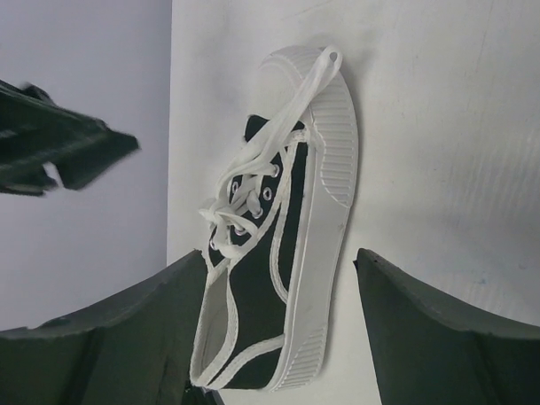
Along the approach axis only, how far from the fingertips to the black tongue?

12.9 cm

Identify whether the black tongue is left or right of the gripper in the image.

left

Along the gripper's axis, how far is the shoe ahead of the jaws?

5.5 cm

